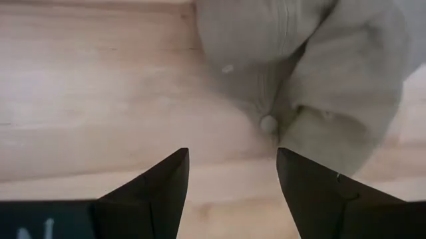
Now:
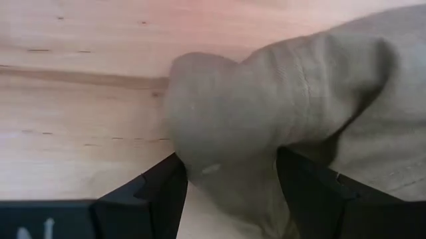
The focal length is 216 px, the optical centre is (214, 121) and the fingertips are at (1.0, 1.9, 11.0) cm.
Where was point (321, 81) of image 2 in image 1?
[295, 2]
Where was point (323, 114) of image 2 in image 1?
[297, 26]
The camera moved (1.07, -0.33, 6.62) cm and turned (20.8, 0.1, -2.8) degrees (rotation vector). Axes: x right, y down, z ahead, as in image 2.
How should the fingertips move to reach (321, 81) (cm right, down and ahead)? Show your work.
In image 1: (295, 2)
Lens distortion: small
Without the rotation = (295, 2) rotated by (-20.8, -0.1, 2.8) degrees = (289, 94)
Disparity in x = 289 - 321 = -32 px
Pixels from centre = 289 - 214 = 75 px
Depth = (focal length * move right - pixels from centre * move ahead) / disparity = (216 * 1.07 - 75 * 6.62) / (-32) = (231.12 - 496.5) / (-32) = -265.38 / (-32) = 8.3 cm
Right of the camera = (x - centre x) * depth / focal length = (321 - 214) * 8.3 / 216 = 4.1 cm
Down from the camera = (y - centre y) * depth / focal length = (81 - 121) * 8.3 / 216 = -1.5 cm
Offset = (right, down, depth) - fingertips = (4.1, -1.5, 8.3) - (1.0, 1.9, 11.0) = (3.1, -3.4, -2.7) cm
Between the fingers? no
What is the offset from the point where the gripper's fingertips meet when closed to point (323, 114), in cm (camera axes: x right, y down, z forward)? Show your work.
In image 1: (297, 26)
Lens distortion: small
Without the rotation = (297, 26) rotated by (-20.8, -0.1, 2.8) degrees = (292, 114)
Disparity in x = 292 - 323 = -31 px
Pixels from centre = 292 - 214 = 78 px
Depth = (focal length * move right - pixels from centre * move ahead) / disparity = (216 * 1.07 - 78 * 6.62) / (-31) = (231.12 - 516.36) / (-31) = -285.24 / (-31) = 9.2 cm
Right of the camera = (x - centre x) * depth / focal length = (323 - 214) * 9.2 / 216 = 4.6 cm
Down from the camera = (y - centre y) * depth / focal length = (114 - 121) * 9.2 / 216 = -0.3 cm
Offset = (right, down, depth) - fingertips = (4.6, -0.3, 9.2) - (1.0, 1.9, 11.0) = (3.6, -2.2, -1.8) cm
Between the fingers? no
